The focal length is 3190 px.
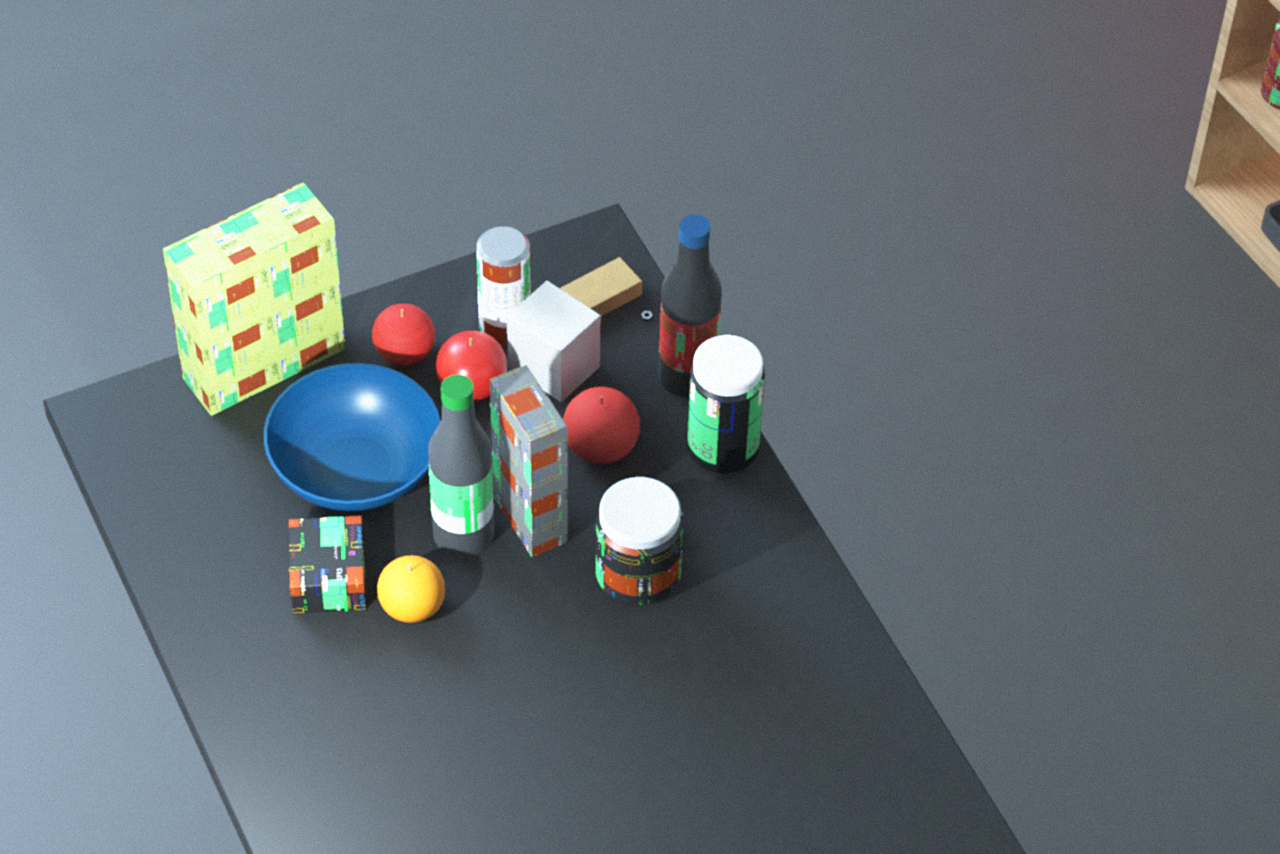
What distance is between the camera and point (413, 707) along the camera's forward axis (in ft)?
9.92

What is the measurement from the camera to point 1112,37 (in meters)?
4.71

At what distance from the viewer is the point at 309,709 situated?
3.02 meters

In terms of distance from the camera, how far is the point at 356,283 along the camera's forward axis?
4.39 metres

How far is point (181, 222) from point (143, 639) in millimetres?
700

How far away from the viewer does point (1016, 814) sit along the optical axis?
3891mm

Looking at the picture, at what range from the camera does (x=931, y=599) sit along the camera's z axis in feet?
13.40

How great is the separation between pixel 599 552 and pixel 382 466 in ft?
0.87

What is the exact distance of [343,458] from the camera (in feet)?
10.50

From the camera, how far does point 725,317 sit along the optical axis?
4365mm

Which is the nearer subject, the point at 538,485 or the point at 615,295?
the point at 538,485

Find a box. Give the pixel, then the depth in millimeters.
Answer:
(327,564), 3068 millimeters

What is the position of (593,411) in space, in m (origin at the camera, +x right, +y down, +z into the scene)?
(-0.046, -0.015, 3.159)

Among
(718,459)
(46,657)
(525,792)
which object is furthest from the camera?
(46,657)

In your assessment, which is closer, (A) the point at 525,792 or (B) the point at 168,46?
(A) the point at 525,792

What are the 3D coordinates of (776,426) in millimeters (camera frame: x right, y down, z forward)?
(182, -1, 4251)

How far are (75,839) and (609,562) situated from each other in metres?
1.08

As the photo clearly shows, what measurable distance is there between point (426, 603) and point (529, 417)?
208 mm
